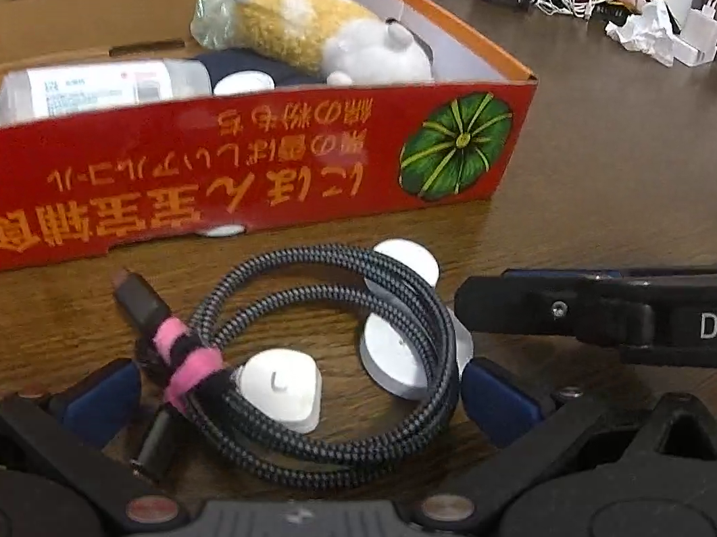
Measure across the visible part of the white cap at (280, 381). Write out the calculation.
Physical size ≈ 2.7 cm
Endpoints: (245, 363), (320, 402)
Size in the image = √((320 − 245)² + (402 − 363)²) = 85 px
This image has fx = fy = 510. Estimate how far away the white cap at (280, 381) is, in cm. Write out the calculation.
Distance from the camera = focal length × physical size ÷ size in the image = 510 × 2.7 ÷ 85 = 16.2 cm
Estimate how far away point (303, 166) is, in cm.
19.6
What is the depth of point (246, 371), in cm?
15.7
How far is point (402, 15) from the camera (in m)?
0.301
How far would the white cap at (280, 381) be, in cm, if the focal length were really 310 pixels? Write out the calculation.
Distance from the camera = focal length × physical size ÷ size in the image = 310 × 2.7 ÷ 85 = 9.8 cm
